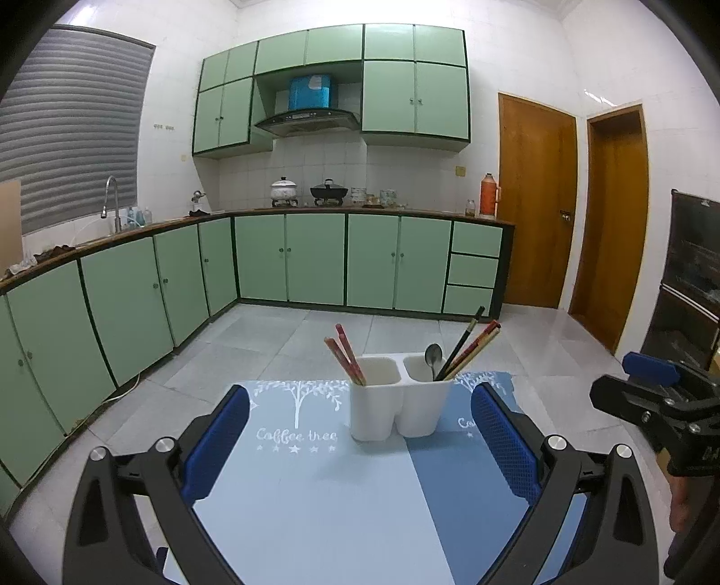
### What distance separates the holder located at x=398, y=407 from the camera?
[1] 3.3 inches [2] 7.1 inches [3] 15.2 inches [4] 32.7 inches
3

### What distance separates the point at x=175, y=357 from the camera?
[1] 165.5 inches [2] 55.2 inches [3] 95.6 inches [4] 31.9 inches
2

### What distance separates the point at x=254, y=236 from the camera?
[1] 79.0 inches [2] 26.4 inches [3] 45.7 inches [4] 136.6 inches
1

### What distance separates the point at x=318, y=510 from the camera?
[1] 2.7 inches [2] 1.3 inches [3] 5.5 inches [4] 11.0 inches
4

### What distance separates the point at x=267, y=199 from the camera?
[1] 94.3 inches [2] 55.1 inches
1

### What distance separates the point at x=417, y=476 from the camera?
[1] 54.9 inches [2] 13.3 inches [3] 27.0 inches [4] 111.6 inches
2

